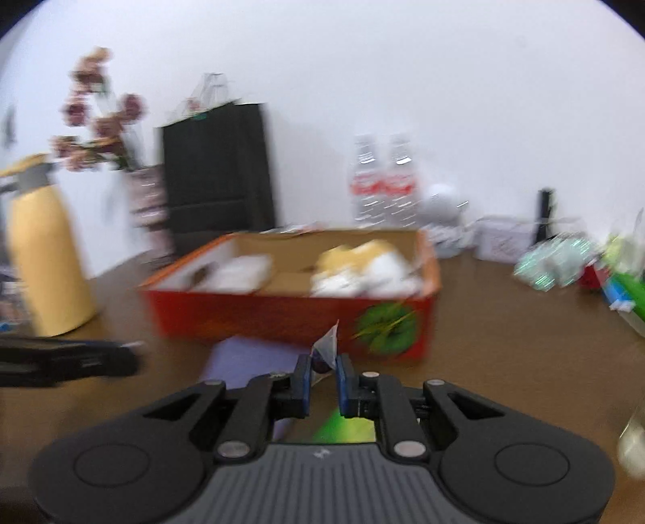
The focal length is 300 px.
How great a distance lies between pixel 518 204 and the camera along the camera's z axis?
0.487m

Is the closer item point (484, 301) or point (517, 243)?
point (484, 301)

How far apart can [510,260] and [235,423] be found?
0.542m

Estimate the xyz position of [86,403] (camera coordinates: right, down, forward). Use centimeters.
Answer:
(-25.5, 12.2, 22.8)

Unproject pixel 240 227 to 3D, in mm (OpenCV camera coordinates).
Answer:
(-164, -120, 563)

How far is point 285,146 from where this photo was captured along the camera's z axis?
58.2 centimetres

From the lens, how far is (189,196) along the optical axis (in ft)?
1.876

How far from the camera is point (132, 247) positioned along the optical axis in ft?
2.784

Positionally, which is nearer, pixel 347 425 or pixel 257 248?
pixel 347 425

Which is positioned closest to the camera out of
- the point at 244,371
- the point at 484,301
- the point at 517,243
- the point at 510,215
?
the point at 244,371

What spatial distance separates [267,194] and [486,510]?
631 mm

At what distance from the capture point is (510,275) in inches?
16.31

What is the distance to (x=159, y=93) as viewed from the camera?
0.591 metres

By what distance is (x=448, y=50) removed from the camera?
0.394 meters

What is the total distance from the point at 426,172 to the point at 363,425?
494mm

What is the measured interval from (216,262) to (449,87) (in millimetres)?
528

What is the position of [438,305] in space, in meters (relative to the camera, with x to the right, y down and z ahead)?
(0.142, 0.020, 0.356)

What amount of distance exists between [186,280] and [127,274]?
33.6 centimetres

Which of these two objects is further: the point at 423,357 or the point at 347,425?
the point at 423,357

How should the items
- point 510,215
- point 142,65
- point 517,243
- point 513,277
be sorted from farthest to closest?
1. point 142,65
2. point 510,215
3. point 517,243
4. point 513,277

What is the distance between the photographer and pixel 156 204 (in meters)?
0.616

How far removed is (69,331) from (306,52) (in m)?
0.691

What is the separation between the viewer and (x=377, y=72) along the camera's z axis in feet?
1.502
